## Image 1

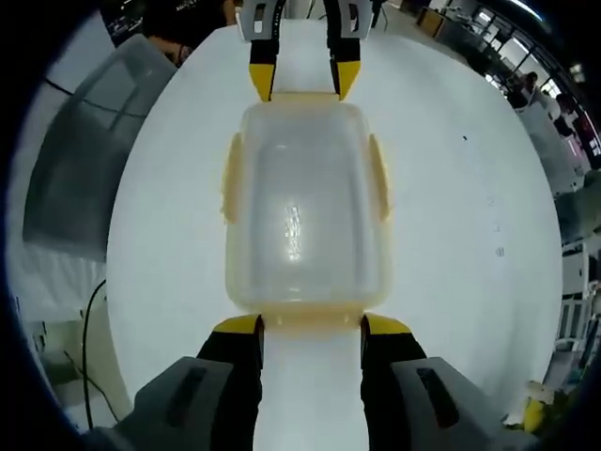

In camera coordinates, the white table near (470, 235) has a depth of 21 cm.
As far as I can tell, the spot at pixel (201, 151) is 21 cm from the camera.
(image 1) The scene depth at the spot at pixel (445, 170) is 23 cm.
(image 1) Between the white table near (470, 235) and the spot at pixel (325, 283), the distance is 22 cm.
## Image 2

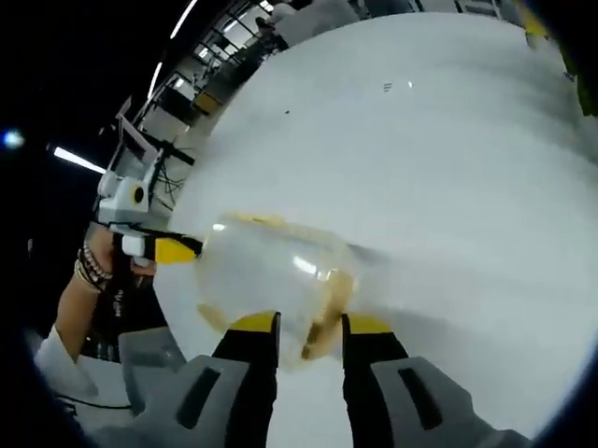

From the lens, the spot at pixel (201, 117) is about 440 cm away.
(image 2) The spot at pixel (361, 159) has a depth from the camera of 22 cm.
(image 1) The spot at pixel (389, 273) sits 19 cm from the camera.
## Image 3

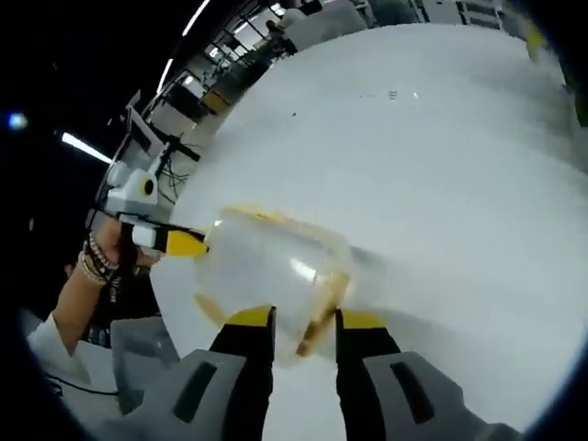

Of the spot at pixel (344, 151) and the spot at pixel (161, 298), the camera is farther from the spot at pixel (161, 298).
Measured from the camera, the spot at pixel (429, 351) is 11 cm away.
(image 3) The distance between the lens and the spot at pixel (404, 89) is 23 cm.
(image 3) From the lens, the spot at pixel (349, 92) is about 31 cm away.
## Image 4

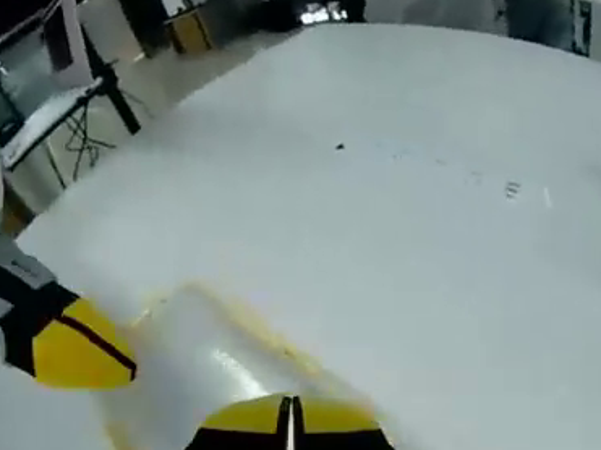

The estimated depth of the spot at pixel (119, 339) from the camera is 15 cm.
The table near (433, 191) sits 33 cm from the camera.
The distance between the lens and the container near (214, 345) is 26 cm.
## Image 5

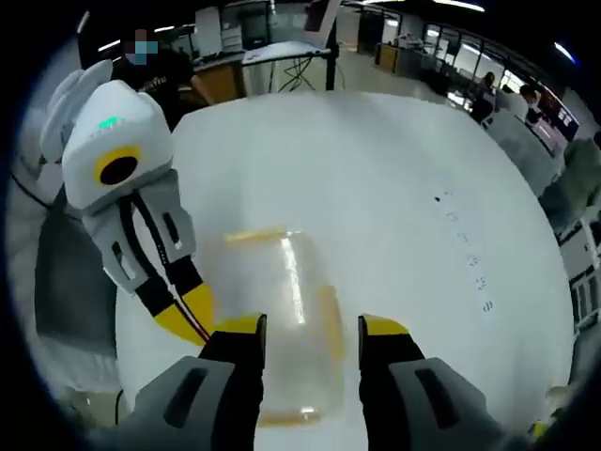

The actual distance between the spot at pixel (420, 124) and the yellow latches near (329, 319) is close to 57 cm.
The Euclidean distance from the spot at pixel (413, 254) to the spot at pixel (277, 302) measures 19 cm.
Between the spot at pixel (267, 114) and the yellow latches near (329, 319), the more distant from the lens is the spot at pixel (267, 114).
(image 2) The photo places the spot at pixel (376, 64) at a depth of 27 cm.
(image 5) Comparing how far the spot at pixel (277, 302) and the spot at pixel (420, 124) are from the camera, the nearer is the spot at pixel (277, 302).
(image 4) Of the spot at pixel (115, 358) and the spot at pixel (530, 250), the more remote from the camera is the spot at pixel (530, 250).
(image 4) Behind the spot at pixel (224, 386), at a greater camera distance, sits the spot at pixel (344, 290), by 4 cm.
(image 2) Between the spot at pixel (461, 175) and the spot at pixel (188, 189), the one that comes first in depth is the spot at pixel (461, 175).
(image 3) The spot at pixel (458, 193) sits 15 cm from the camera.
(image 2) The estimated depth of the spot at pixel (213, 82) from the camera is 340 cm.
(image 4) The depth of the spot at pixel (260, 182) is 41 cm.
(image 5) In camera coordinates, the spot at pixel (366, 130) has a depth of 41 cm.
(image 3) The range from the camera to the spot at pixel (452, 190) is 15 cm.
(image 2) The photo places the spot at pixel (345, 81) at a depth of 30 cm.
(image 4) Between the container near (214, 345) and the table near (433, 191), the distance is 25 cm.
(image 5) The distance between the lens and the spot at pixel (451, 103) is 267 cm.
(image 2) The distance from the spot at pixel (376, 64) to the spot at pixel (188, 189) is 66 cm.
